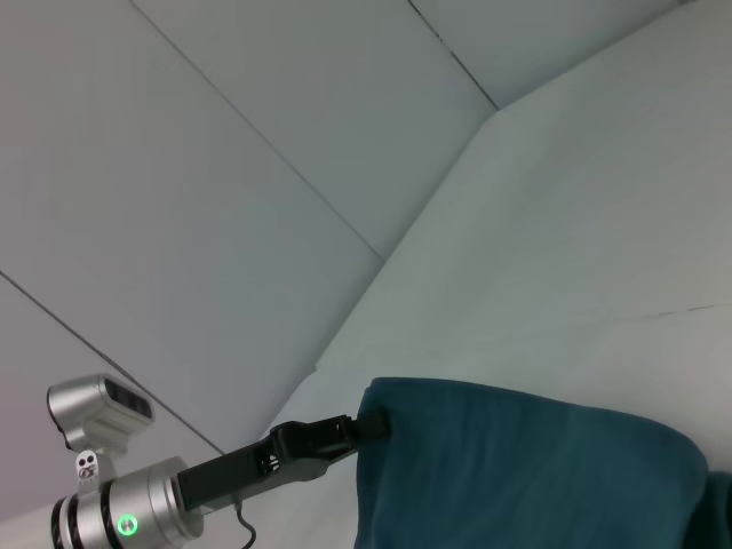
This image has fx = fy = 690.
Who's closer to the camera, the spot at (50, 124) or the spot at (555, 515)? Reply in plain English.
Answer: The spot at (555, 515) is closer to the camera.
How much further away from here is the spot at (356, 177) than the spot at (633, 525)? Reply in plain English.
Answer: 0.720 m farther.
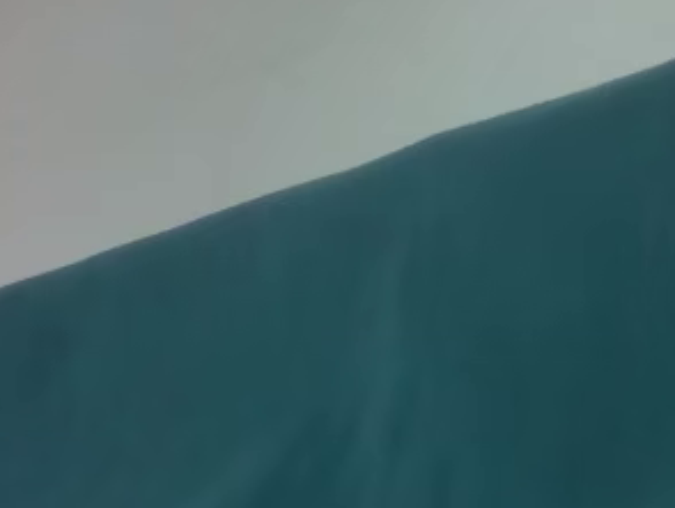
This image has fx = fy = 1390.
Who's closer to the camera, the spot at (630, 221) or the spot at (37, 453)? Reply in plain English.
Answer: The spot at (630, 221) is closer to the camera.
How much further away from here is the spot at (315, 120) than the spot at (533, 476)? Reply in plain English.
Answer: 0.161 m farther.
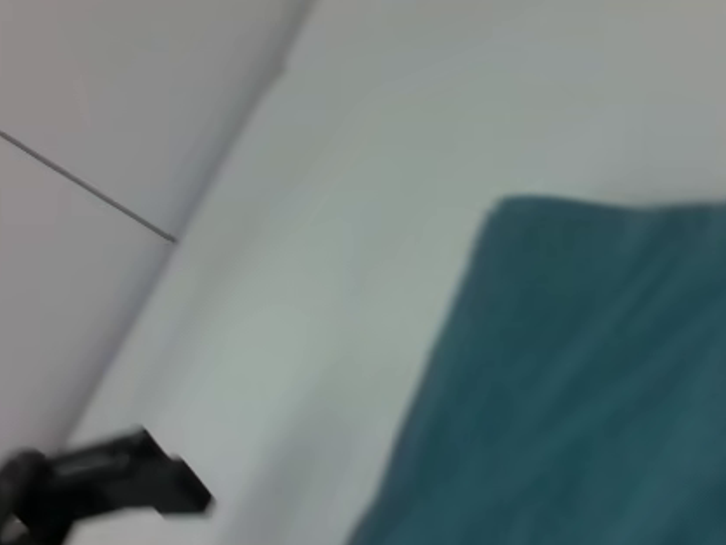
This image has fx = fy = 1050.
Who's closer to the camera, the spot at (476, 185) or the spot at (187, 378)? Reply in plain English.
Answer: The spot at (476, 185) is closer to the camera.
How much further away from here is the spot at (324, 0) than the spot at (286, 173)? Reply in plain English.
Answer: 0.139 m farther.
